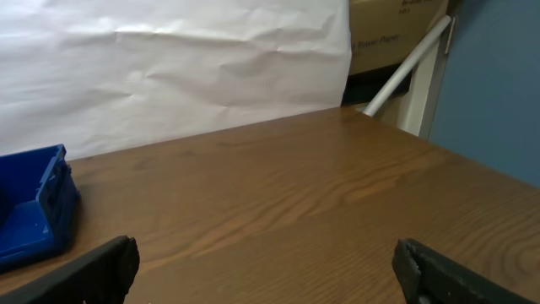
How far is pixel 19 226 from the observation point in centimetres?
37.2

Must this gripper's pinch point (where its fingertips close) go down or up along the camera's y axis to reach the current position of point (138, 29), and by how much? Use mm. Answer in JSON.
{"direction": "up", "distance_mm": 248}

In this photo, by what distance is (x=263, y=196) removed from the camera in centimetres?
41.8

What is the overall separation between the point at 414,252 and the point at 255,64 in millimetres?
559

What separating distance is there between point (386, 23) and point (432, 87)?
0.917 feet

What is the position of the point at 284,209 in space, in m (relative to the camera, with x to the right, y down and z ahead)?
(0.023, 0.077, 0.388)

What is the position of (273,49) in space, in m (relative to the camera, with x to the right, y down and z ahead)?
(0.012, -0.226, 0.593)

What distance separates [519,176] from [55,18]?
3.394 feet

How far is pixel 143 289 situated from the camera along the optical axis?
28.4cm

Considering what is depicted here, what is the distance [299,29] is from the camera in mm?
597

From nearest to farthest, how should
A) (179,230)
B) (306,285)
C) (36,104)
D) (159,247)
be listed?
1. (306,285)
2. (159,247)
3. (179,230)
4. (36,104)

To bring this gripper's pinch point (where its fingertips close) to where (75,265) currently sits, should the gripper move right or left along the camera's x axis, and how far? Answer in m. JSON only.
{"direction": "left", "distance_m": 0.051}

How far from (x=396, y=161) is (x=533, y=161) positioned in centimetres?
43.4

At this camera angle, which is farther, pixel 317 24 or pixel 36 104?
pixel 317 24

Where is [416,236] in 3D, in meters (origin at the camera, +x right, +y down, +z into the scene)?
(0.180, 0.099, 0.335)

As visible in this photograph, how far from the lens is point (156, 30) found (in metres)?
0.491

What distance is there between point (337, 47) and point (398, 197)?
402 millimetres

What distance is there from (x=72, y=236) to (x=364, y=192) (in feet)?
1.330

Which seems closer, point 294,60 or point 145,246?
point 145,246

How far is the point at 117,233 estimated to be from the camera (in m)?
0.357

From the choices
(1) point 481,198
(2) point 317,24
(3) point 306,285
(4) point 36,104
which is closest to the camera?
(3) point 306,285

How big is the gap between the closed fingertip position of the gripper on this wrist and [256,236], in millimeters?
257

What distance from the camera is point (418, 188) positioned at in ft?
1.378

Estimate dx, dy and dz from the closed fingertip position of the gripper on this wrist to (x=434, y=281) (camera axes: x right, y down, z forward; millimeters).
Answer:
(46, 5, -22)

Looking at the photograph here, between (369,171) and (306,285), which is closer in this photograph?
(306,285)

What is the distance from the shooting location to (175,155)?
54.2 cm

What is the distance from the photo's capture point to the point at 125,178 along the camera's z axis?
476 mm
